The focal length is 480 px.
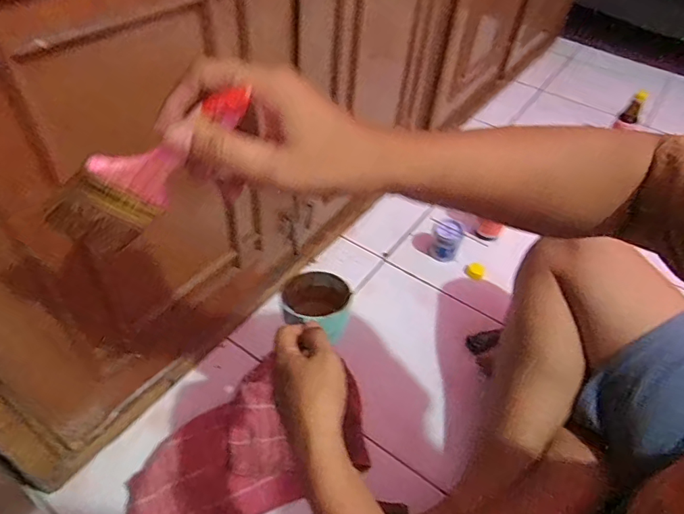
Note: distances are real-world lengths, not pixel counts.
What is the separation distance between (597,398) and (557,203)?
0.364 metres

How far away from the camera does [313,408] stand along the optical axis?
39.3cm

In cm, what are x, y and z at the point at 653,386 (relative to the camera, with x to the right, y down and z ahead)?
(37.4, 15.5, 57.0)

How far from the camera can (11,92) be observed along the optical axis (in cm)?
34.4

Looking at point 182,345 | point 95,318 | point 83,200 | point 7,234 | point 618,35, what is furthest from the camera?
point 618,35

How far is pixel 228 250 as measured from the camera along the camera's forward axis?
0.656 m

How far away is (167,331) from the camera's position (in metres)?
0.635

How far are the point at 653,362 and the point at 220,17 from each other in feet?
2.026

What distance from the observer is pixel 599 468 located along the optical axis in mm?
563

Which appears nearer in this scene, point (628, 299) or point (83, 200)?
point (83, 200)

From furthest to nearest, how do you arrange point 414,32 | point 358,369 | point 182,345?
point 414,32 > point 358,369 > point 182,345

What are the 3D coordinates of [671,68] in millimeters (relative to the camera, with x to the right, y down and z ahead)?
(1122, -641, 1618)

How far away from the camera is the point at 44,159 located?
38.1 cm

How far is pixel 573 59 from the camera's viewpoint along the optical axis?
63.11 inches

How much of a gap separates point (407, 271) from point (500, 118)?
756mm

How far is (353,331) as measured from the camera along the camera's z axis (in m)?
0.759

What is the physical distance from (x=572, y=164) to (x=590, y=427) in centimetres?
39.3

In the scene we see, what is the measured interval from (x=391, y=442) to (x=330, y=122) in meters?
0.512

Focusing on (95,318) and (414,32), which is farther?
(414,32)

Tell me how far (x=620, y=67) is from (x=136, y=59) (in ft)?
5.504

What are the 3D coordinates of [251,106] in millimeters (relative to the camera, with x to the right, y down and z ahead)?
(-51, -84, 266)

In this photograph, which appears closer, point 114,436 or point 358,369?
point 114,436

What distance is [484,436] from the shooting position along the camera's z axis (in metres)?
0.600
